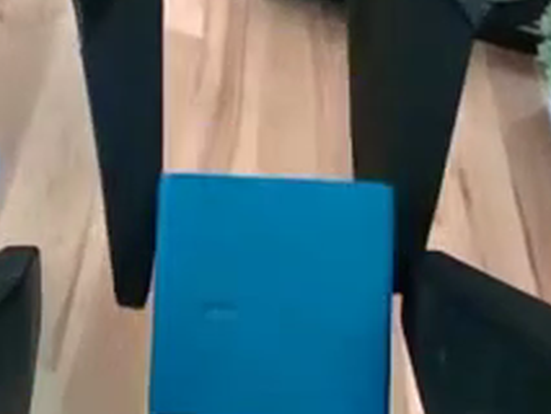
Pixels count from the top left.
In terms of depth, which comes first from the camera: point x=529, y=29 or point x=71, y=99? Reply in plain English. Point x=71, y=99 sits closer.
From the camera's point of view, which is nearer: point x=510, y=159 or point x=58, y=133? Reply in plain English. Point x=58, y=133 sits closer.
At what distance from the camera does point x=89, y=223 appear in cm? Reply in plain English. About 43.8 cm from the camera.
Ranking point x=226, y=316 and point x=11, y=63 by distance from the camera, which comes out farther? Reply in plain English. point x=11, y=63
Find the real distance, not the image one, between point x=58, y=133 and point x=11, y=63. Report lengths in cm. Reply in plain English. Just about 6.1 cm.
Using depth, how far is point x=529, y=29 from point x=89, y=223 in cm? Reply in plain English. Best guess: 40.0 cm.
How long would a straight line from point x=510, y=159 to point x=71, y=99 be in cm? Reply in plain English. That's roughly 30.0 cm.
